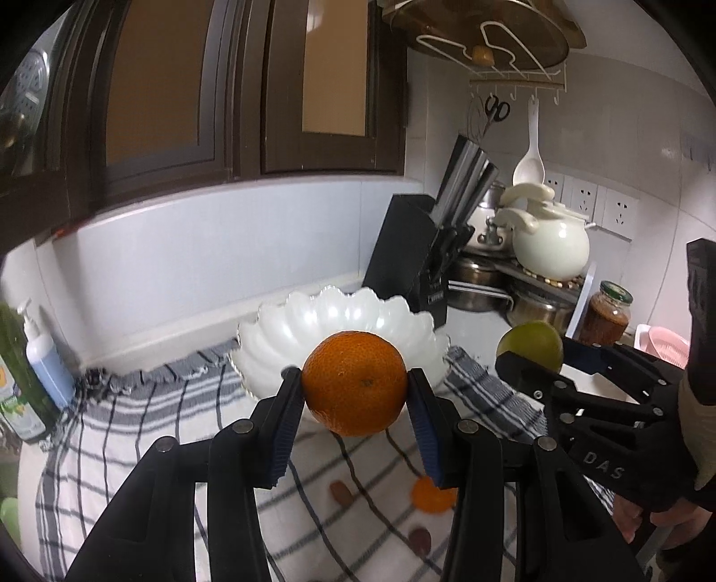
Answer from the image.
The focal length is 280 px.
From where this photo was taken, how far away is the green fruit located at (530, 343)? Tell me briefly.
Answer: Its depth is about 14.6 centimetres.
What is the depth value of the surface at (150, 442)? Tell me briefly.
Answer: Roughly 24.3 centimetres.
Tell me the distance from the viewpoint to the white scalloped bowl located at (287, 327). Tell me briefly.
Answer: The white scalloped bowl located at (287, 327) sits about 43.0 centimetres away.
How far is the surface at (360, 339) from me, looking through this camera? Tell me briefly.
Answer: About 11.4 centimetres from the camera.
which one is more distant the surface at (565, 190) or the surface at (215, 92)
Tell me briefly.
Answer: That would be the surface at (565, 190).
Tell me if the surface at (403, 104) is nearer to the camera than 30 centimetres. Reply YES or NO.
Answer: NO
For this image, determine the depth of the surface at (229, 348). Tell me briefly.
Answer: I'd say 41.5 centimetres.
